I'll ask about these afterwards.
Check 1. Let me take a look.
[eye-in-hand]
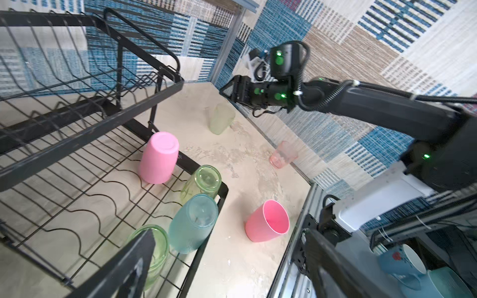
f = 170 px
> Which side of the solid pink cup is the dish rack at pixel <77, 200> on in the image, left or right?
left
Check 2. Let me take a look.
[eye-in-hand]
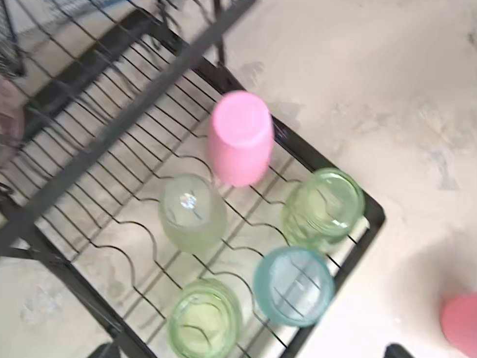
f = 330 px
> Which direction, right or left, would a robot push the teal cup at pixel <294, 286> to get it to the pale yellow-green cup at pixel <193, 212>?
left
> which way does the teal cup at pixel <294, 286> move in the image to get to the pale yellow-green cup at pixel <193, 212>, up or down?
up
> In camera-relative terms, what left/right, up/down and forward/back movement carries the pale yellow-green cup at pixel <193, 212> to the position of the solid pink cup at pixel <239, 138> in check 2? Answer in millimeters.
right by 43 millimetres; up by 67 millimetres; forward by 14 millimetres
